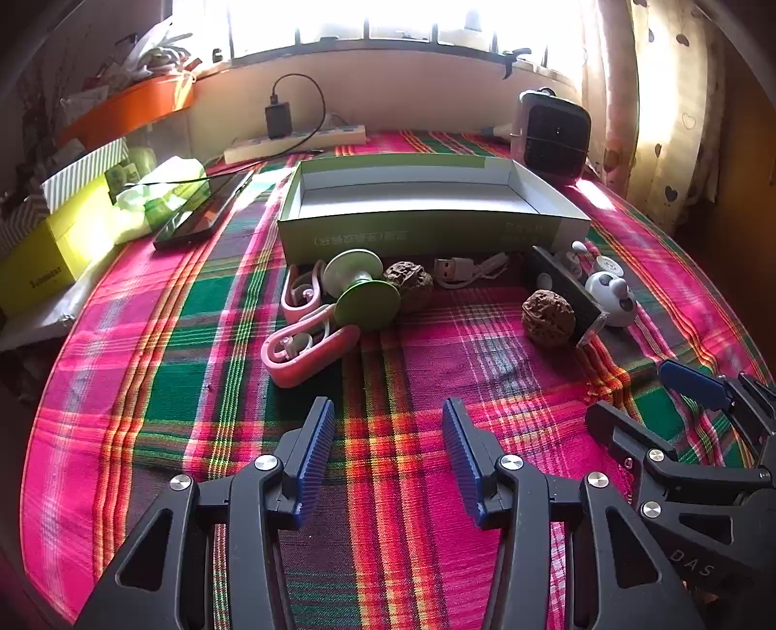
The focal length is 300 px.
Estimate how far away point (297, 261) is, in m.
0.19
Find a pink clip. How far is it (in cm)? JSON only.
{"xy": [303, 357], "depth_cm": 12.6}
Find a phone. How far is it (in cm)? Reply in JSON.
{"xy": [198, 219], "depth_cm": 25.4}
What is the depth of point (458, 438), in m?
0.09
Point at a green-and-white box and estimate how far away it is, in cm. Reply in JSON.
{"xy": [513, 215], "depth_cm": 18.4}
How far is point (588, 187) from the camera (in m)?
0.37
